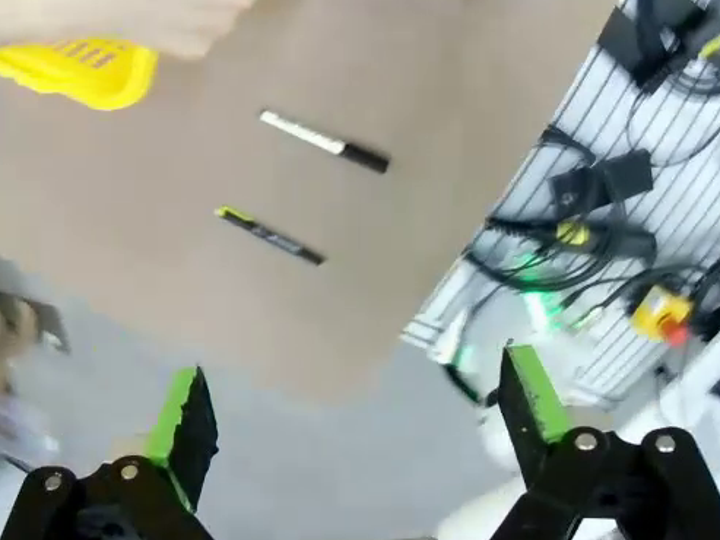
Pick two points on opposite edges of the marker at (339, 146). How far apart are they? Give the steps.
Real span ≈ 13.4 cm
Edges: (261, 115), (387, 166)
Span in the image = √((387 - 261)² + (166 - 115)²) = 136 px
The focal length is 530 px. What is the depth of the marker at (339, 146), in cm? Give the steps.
Distance = focal length · real span / span in the image = 530 · 13.4 / 136 = 52.2 cm
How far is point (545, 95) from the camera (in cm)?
46.6
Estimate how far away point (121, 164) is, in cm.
57.3
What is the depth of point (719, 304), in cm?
67.2
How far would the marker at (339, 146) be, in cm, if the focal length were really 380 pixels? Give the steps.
Distance = focal length · real span / span in the image = 380 · 13.4 / 136 = 37.4 cm
